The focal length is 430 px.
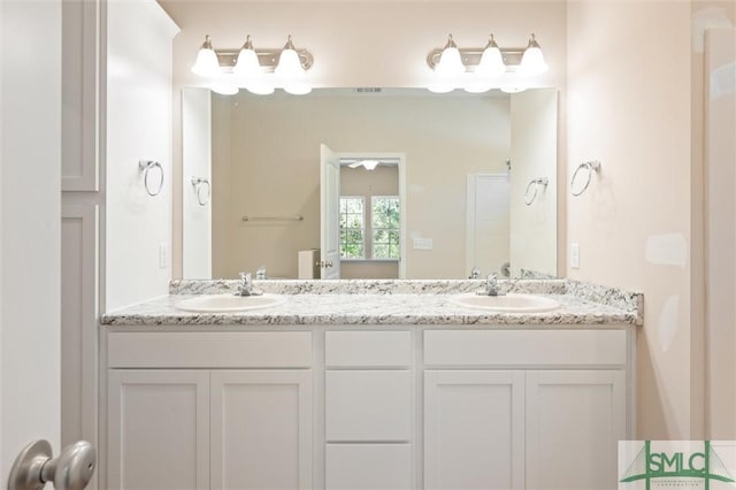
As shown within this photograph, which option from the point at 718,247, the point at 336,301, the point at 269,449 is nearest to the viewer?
the point at 718,247

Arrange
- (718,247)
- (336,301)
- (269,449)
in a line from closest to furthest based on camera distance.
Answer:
(718,247)
(269,449)
(336,301)

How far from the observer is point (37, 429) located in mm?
500

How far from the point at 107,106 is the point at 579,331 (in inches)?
80.1

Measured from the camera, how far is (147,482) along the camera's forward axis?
1645mm

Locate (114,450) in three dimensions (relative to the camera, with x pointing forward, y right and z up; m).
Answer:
(1.64, -0.97, -0.79)

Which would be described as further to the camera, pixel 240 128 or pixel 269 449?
pixel 240 128

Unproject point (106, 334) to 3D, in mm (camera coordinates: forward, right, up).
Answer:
(1660, -1015, -346)

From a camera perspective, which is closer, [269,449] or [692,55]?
[692,55]

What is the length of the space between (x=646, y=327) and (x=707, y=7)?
1.08 meters

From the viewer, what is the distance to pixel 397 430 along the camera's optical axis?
1643mm

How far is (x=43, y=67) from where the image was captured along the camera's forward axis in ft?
1.66

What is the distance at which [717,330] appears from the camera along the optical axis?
4.33 ft

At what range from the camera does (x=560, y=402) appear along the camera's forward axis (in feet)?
5.40

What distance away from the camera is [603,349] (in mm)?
1647

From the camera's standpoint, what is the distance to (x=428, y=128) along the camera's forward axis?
2312 mm

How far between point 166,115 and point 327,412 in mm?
1654

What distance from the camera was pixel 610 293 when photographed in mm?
1798

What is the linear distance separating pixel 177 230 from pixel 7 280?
6.26ft

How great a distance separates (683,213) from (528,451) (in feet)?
3.32

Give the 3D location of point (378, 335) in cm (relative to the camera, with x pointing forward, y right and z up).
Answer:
(165, 4, -35)

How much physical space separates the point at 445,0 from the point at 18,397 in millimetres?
2417
